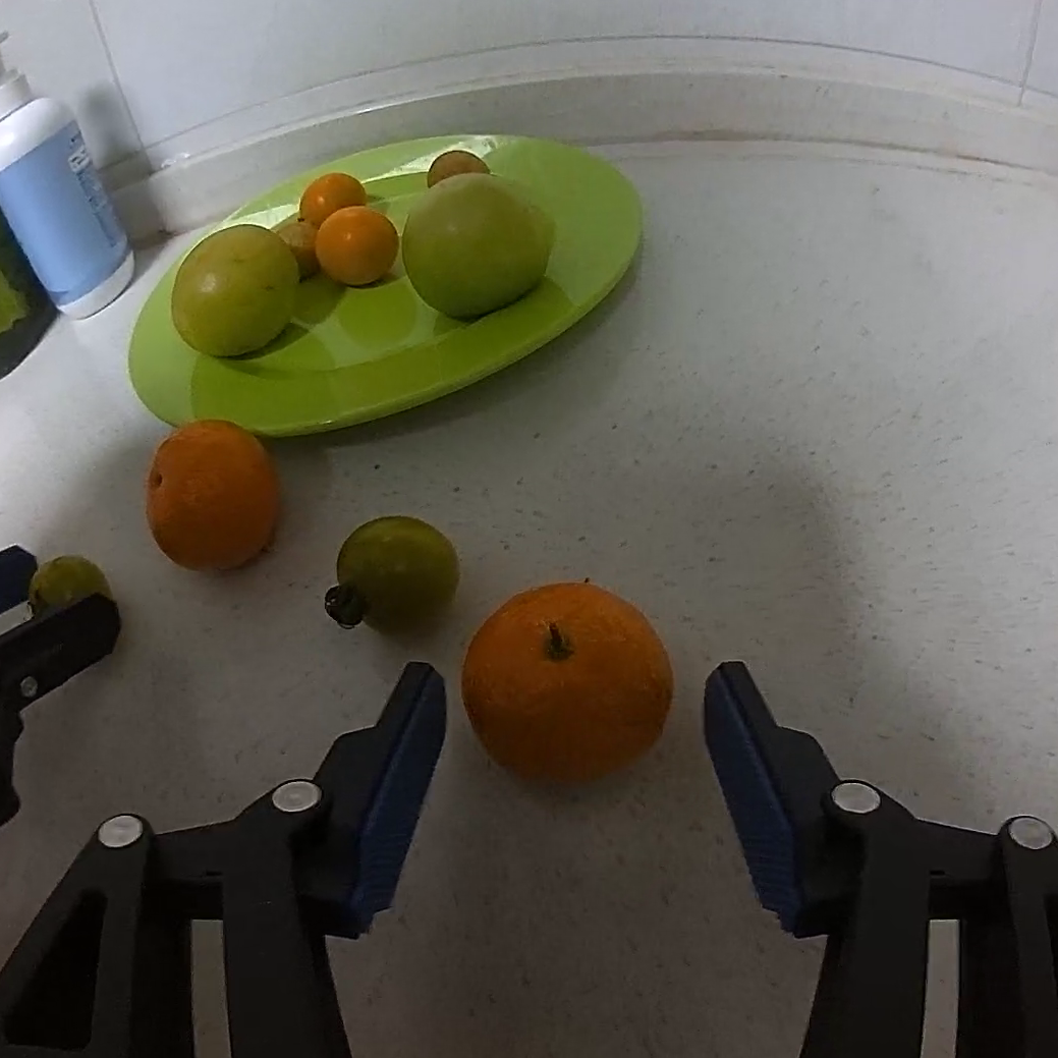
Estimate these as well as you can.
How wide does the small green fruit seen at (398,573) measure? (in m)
0.024 m
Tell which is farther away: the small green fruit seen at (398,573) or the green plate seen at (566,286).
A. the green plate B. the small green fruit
A. the green plate
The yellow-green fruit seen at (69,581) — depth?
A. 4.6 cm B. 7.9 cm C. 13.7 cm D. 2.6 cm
C. 13.7 cm
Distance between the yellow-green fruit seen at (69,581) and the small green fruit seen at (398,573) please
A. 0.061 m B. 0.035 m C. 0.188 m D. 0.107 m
D. 0.107 m
